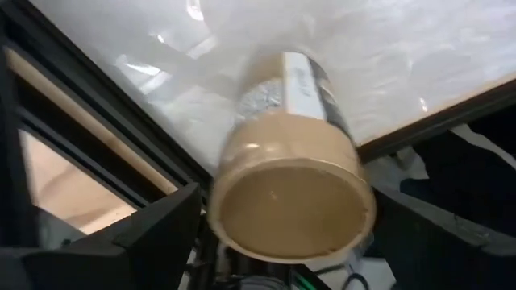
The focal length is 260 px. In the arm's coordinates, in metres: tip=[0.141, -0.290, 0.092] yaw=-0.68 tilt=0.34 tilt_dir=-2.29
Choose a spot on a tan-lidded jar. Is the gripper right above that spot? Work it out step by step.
Tan-lidded jar: pixel (319, 221)
Going straight down, the gripper lands at: (284, 193)
Error right in the image ≈ 0.012 m
Error up in the image ≈ 0.001 m
Image right, in the arm's axes = (cos(yaw), sin(yaw)) = (cos(-0.68), sin(-0.68)) = (0.778, -0.629)
Image up, in the arm's axes = (-sin(yaw), cos(yaw)) = (0.629, 0.778)
Move = error right × image right + error up × image up = 0.012 × (0.778, -0.629) + 0.001 × (0.629, 0.778) = (0.010, -0.007) m
New position = tip + move = (0.141, -0.290) + (0.010, -0.007) = (0.151, -0.297) m
Distance to move = √(0.010² + (-0.007)²) = 0.012 m
Lined up (within 0.02 m)? 0.012 < 0.02, so yes
